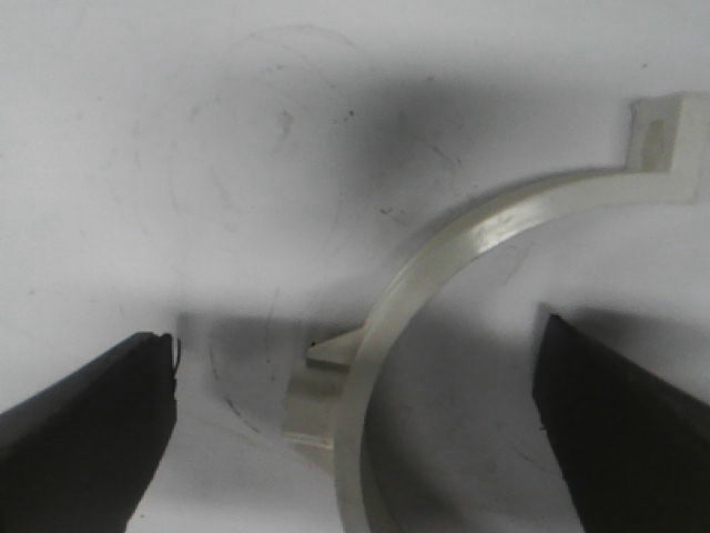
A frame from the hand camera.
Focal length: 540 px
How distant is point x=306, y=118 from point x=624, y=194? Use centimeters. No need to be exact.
About 7 centimetres.
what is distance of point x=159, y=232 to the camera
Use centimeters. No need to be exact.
I'd estimate 13 centimetres.
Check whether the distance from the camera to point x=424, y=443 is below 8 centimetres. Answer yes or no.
No.
